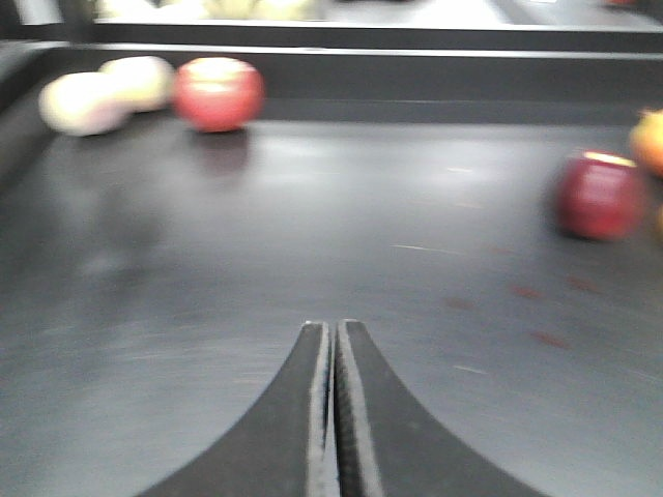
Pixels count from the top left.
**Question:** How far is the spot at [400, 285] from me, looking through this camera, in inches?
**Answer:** 18.5in

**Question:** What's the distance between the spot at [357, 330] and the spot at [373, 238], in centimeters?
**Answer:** 42.1cm

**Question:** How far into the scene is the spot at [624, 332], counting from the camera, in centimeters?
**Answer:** 43.0cm

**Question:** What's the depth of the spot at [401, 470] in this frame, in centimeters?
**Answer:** 6.3cm

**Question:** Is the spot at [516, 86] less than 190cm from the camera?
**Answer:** Yes

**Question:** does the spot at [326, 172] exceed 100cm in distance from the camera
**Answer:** No

